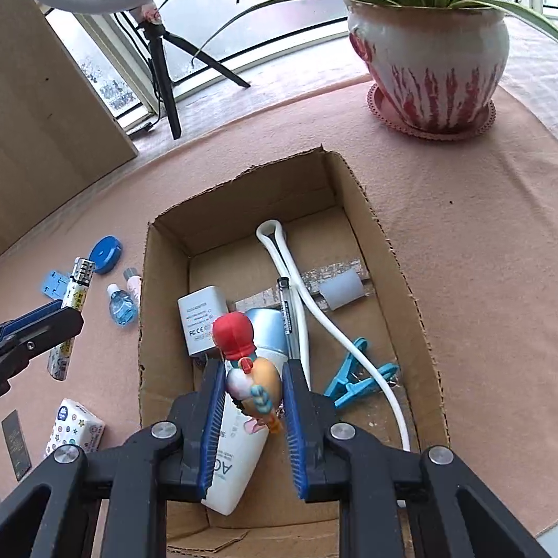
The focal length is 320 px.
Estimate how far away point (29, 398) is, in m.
0.333
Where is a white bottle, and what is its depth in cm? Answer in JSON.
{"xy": [238, 455], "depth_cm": 18.0}
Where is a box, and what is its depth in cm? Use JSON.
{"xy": [203, 242], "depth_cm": 29.7}
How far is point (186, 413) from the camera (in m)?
0.090
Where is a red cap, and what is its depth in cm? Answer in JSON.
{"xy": [231, 329], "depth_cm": 11.8}
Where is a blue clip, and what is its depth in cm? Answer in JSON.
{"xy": [345, 386], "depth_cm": 19.0}
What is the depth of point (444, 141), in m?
0.265
